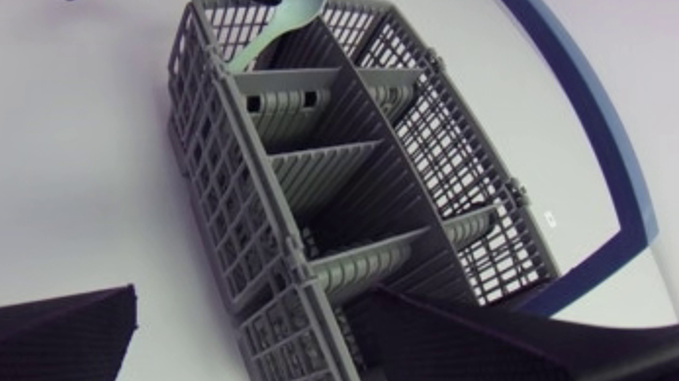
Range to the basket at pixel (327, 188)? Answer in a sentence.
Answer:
It's 246 mm away.
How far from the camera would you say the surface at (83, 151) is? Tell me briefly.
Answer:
Around 263 mm.
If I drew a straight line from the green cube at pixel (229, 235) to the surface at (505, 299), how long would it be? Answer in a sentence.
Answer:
There isn't a green cube in this view.
